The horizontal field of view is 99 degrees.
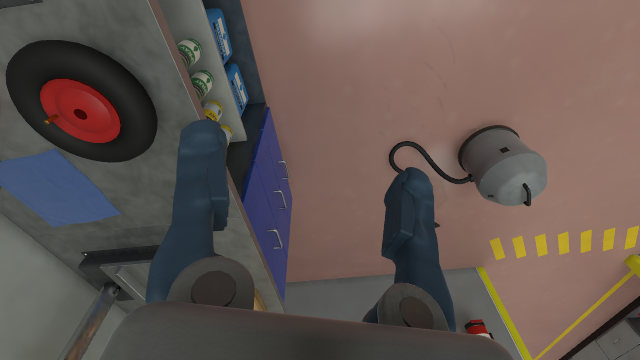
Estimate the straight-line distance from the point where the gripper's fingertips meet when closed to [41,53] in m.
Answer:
0.63

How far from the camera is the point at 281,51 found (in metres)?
1.38

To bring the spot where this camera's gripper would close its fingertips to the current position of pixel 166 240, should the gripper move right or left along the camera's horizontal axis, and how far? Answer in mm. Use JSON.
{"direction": "left", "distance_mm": 35}

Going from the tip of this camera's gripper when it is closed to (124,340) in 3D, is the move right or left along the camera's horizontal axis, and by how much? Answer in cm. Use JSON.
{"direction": "left", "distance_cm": 2.4}

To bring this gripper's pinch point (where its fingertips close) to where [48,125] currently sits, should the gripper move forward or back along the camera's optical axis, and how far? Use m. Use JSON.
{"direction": "forward", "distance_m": 0.443}

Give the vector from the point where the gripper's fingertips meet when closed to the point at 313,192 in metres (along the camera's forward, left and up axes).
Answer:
(1.880, 0.044, -0.098)

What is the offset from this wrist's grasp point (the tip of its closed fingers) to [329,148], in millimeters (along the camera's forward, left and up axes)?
(1639, -64, 194)

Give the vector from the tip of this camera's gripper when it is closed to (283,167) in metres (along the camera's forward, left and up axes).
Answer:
(1.538, 0.216, 0.068)

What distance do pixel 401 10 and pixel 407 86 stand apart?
0.37 meters

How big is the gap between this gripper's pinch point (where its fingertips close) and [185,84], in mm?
573

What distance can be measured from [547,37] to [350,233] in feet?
5.66

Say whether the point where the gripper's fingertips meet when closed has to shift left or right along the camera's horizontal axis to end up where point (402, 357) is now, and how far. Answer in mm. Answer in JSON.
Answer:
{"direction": "right", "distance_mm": 17}

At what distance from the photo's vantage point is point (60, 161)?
2.286 ft

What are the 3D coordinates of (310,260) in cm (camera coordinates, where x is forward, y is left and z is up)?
(254.6, 8.8, -74.2)

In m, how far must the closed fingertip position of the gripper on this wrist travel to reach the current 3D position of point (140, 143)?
0.61

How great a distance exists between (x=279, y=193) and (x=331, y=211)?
2.458 ft

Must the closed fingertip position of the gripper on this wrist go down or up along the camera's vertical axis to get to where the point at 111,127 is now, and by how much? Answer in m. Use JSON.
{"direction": "up", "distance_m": 0.104}

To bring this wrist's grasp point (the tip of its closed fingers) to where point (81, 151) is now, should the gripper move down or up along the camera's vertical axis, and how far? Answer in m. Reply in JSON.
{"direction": "up", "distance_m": 0.055}

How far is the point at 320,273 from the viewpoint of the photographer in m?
2.69

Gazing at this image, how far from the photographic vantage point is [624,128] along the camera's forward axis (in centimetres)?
171.2
